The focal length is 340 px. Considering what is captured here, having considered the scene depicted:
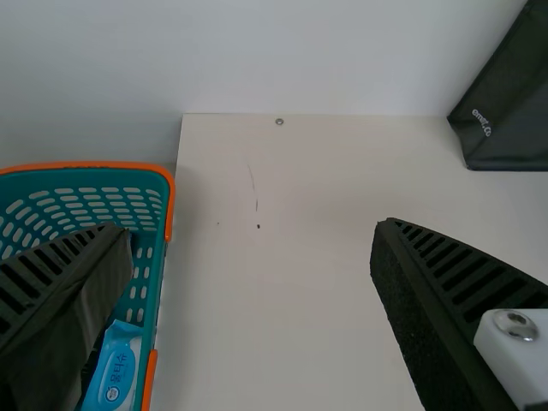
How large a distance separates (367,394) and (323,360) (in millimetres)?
62

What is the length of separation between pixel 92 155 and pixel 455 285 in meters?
0.718

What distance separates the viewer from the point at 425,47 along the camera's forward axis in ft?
1.659

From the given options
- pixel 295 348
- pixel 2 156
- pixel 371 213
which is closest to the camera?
pixel 295 348

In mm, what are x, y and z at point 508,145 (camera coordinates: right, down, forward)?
(384, -89, 542)

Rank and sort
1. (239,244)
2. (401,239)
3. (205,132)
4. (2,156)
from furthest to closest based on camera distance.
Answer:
(2,156), (205,132), (239,244), (401,239)

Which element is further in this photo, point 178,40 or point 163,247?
point 178,40

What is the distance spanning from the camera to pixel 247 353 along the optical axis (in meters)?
0.401

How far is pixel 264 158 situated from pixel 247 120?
8.8 cm

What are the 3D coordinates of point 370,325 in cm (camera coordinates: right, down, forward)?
(12.3, 16.1, 42.6)

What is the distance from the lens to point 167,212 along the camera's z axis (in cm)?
41.5

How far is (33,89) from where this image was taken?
0.525m

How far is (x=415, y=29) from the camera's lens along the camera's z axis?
0.481m

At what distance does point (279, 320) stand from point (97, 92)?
0.455 metres

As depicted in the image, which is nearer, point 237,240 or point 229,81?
point 237,240

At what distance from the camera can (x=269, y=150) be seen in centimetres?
55.7

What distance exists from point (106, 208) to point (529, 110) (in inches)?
26.14

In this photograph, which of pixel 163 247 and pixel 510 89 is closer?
pixel 163 247

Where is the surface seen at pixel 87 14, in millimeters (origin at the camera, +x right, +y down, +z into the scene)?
(-245, -245, 435)

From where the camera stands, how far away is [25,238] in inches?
19.61

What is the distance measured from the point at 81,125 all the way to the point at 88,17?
21.3cm

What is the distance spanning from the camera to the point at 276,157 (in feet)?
1.806

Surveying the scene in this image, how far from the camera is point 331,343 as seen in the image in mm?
412
